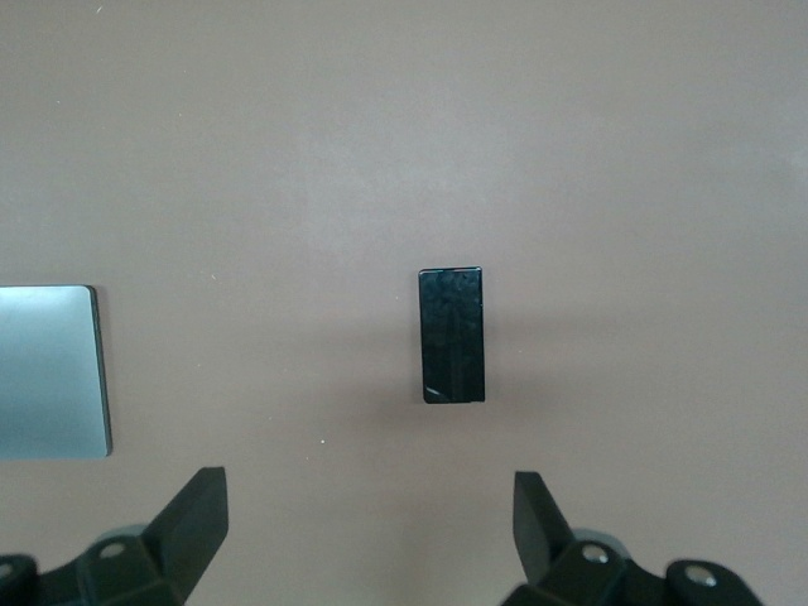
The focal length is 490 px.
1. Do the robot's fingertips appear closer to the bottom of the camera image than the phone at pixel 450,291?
Yes.
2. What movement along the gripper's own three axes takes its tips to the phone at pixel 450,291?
In the tool frame, the phone at pixel 450,291 is offset from the fingertips by 0.063 metres right, 0.030 metres up and 0.400 metres forward.
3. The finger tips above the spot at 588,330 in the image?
No.
